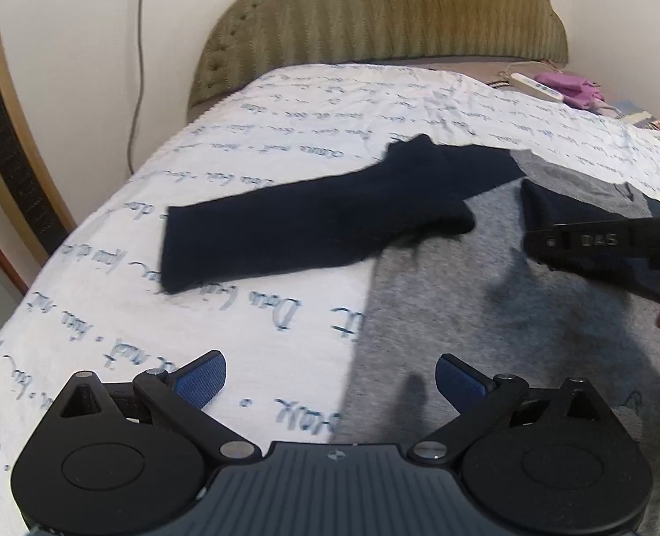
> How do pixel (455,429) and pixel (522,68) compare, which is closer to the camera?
Pixel (455,429).
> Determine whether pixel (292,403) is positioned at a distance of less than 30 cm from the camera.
Yes.
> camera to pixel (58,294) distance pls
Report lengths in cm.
21 cm.
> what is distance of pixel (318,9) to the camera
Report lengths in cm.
69 cm.
